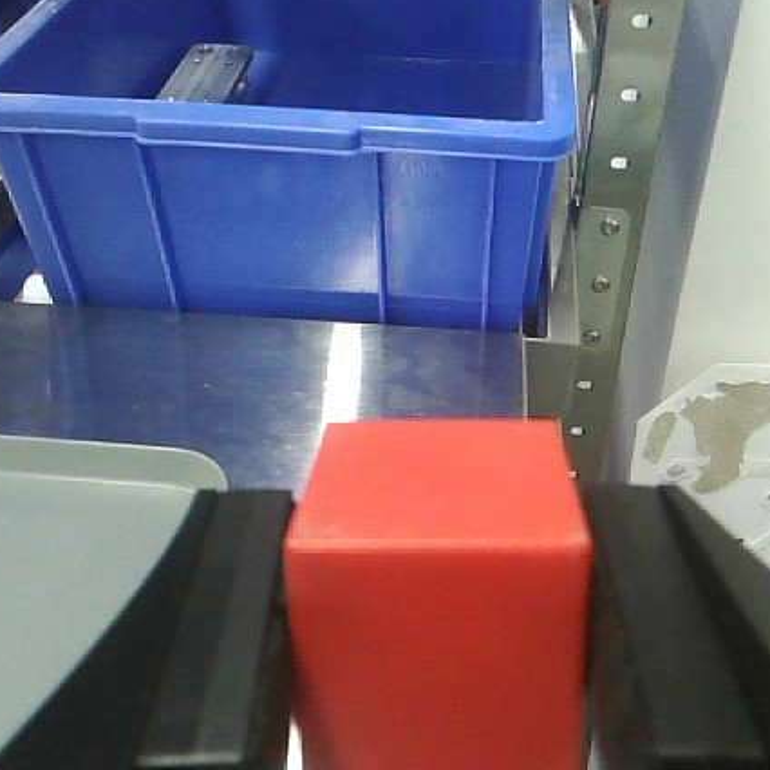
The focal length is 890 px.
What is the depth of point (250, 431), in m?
0.480
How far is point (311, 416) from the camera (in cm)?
49.1
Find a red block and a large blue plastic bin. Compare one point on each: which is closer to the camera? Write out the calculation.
Red block: pixel (441, 548), depth ≈ 9.8 cm
Large blue plastic bin: pixel (373, 187), depth ≈ 51.8 cm
Depths: 9.8 < 51.8
Closer: red block
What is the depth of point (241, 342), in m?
0.548
